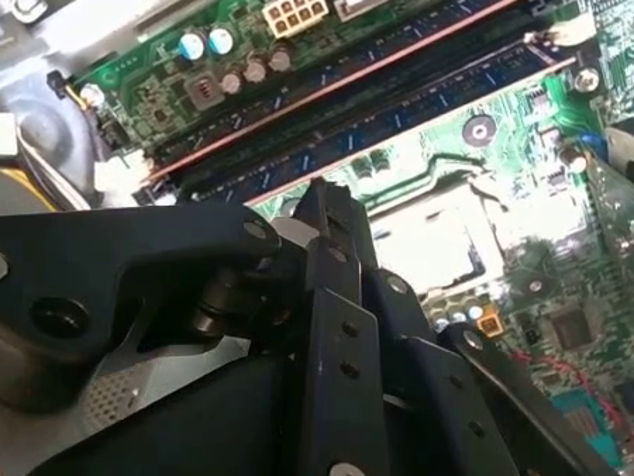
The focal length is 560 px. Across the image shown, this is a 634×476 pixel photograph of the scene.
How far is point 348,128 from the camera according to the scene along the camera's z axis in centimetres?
18.6

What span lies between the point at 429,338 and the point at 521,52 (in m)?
0.11

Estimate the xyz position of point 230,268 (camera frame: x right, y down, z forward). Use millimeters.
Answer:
(-16, 6, 103)

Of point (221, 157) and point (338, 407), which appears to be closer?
point (338, 407)

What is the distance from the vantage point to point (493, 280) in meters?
0.23

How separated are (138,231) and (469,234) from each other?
0.510 ft

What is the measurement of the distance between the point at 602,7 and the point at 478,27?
4.1 centimetres

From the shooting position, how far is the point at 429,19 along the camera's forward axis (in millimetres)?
172

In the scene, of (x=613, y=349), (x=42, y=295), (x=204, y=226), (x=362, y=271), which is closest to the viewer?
(x=42, y=295)

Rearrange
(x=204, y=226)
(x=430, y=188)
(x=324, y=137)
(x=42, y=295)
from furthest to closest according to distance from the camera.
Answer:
(x=430, y=188) → (x=324, y=137) → (x=204, y=226) → (x=42, y=295)

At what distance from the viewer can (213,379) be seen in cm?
7.9

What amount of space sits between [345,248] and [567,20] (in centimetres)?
10.7

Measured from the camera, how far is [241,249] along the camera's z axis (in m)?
0.10

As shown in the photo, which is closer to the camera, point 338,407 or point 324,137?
point 338,407

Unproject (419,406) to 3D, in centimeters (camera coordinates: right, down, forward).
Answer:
(1.6, 2.7, 8.8)

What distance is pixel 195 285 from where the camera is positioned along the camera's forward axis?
0.336 ft

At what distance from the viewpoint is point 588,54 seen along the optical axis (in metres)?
0.17

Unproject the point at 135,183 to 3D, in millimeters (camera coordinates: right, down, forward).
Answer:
(-64, -19, 196)

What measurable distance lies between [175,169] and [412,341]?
124 mm

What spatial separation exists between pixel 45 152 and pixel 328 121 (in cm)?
11.6

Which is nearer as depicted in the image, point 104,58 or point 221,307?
point 221,307

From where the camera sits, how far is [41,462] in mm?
62

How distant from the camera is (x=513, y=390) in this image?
0.10 m
